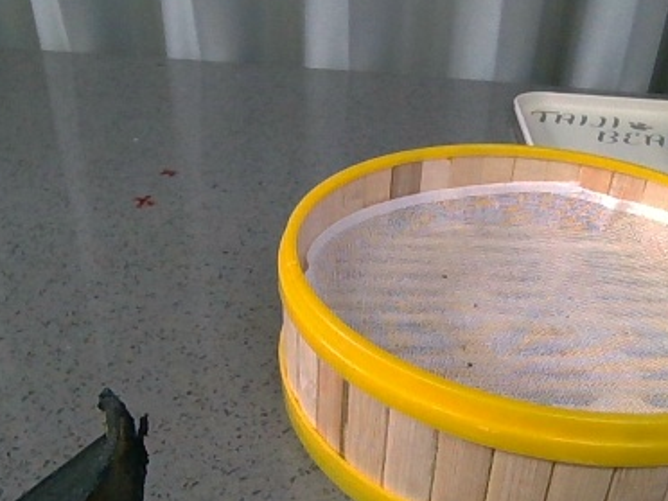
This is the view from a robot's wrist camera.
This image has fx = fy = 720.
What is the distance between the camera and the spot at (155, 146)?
About 21.9 inches.
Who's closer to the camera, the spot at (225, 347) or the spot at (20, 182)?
The spot at (225, 347).
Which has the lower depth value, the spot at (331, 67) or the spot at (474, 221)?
The spot at (474, 221).
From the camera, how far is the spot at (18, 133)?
About 22.5 inches.
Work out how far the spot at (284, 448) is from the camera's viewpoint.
About 10.9 inches.
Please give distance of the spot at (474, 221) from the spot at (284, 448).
About 6.5 inches.
